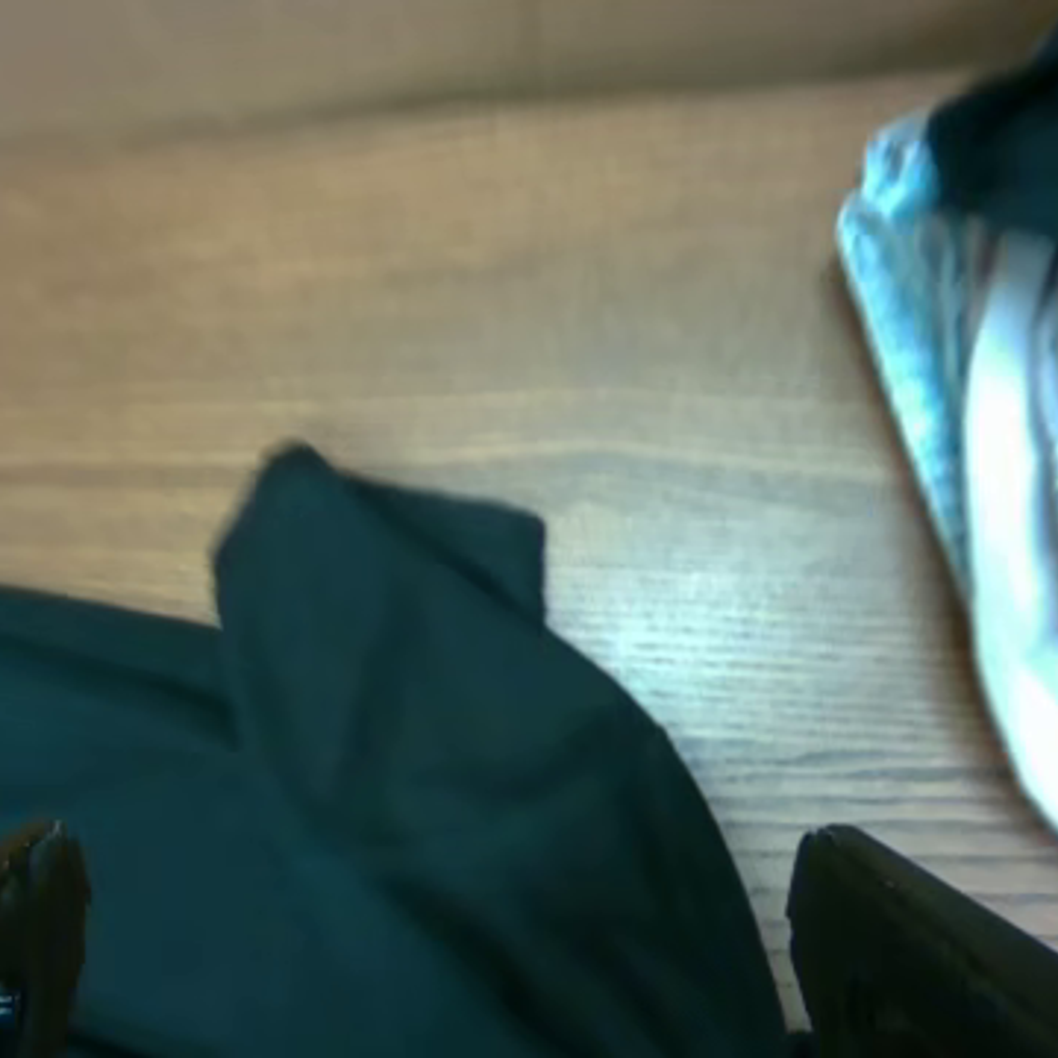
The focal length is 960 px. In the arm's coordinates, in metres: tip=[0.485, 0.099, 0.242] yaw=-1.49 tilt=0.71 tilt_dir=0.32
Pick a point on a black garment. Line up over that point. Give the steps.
Black garment: pixel (374, 797)
Where the gripper would land: (572, 807)
Error right in the picture ≈ -0.067 m
Error up in the picture ≈ 0.002 m
Picture right, in the arm's axes = (cos(yaw), sin(yaw)) = (cos(-1.49), sin(-1.49)) = (0.081, -0.997)
Picture up, in the arm's axes = (-sin(yaw), cos(yaw)) = (0.997, 0.081)
Move = error right * picture right + error up * picture up = -0.067 * (0.081, -0.997) + 0.002 * (0.997, 0.081) = (-0.003, 0.067) m
New position = tip + move = (0.485, 0.099) + (-0.003, 0.067) = (0.482, 0.166) m
Distance to move = sqrt((-0.003)^2 + 0.067^2) = 0.067 m
Lined up before the move (within 0.02 m)? 0.067 >= 0.02, so no
